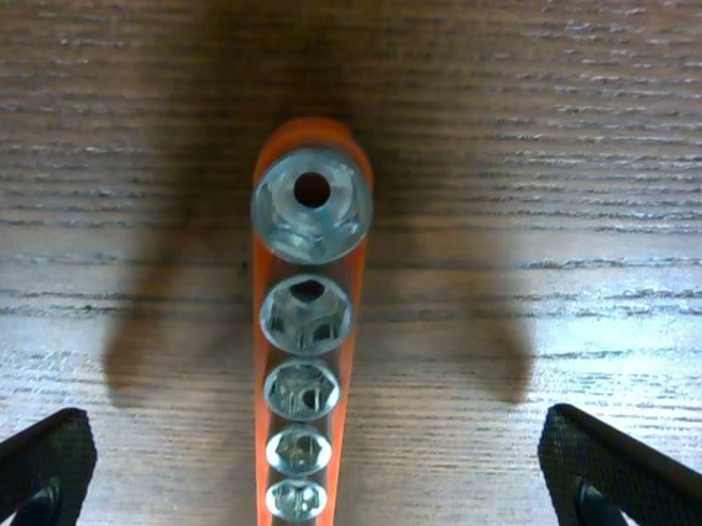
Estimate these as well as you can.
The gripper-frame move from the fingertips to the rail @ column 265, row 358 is 0.8 cm to the left, 2.5 cm up and 0.8 cm back.
